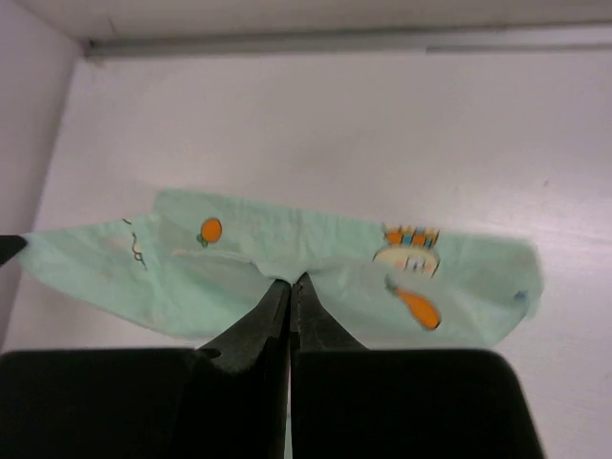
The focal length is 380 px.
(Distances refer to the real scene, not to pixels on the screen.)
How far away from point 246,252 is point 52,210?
396 millimetres

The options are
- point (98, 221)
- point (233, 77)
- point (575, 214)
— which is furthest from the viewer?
point (98, 221)

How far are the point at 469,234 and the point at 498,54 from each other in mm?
209

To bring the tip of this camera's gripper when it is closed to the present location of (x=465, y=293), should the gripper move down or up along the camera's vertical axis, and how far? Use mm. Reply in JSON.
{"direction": "down", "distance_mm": 44}

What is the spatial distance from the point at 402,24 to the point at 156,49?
397 mm

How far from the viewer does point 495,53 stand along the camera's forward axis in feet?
1.39

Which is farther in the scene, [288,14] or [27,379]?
[288,14]

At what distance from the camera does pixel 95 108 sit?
638mm

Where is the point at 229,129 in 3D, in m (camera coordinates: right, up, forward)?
(-0.111, 0.145, 0.533)

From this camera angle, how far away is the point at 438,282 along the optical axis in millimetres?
404

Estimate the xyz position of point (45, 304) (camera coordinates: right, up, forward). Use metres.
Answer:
(-0.423, -0.116, 0.602)

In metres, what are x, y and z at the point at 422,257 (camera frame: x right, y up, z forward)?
(0.125, -0.028, 0.415)

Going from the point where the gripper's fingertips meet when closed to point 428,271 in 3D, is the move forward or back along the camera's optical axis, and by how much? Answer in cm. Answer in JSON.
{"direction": "forward", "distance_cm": 26.1}

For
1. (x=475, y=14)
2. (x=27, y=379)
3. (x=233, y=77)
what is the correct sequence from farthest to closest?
(x=233, y=77) > (x=475, y=14) > (x=27, y=379)

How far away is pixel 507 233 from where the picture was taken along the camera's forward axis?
0.39 metres

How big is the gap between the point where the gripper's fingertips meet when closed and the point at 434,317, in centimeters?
29.0

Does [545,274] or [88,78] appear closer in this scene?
[545,274]

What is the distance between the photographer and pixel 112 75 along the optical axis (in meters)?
0.64

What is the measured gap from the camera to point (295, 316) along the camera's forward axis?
0.325ft

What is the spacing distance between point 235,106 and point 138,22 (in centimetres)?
19.2

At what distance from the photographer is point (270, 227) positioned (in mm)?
480

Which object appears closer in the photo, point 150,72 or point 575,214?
point 575,214

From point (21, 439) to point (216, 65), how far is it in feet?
1.98

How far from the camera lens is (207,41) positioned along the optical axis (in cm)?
55.9

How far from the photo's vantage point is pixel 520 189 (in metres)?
0.39

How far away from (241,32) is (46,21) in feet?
1.14

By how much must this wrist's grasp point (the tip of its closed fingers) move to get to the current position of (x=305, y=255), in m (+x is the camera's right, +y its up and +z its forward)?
(0.002, -0.009, 0.303)
